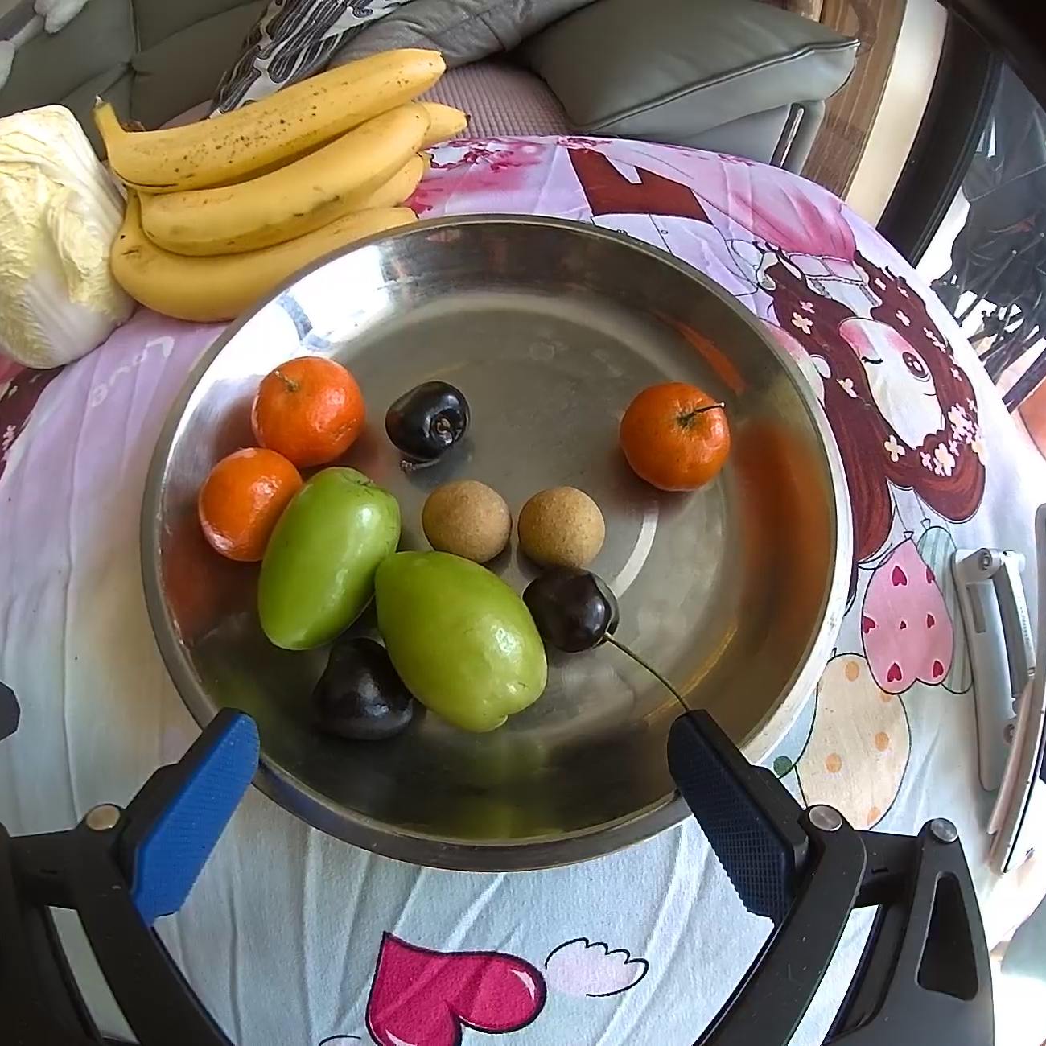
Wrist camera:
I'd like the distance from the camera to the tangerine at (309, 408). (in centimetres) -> Around 15 centimetres
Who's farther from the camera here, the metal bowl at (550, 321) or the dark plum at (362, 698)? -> The metal bowl
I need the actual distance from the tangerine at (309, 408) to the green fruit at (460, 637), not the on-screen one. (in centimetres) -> Around 9 centimetres
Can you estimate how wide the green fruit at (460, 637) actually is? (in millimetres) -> Around 36 millimetres
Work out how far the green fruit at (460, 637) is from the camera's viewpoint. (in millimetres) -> Around 117 millimetres
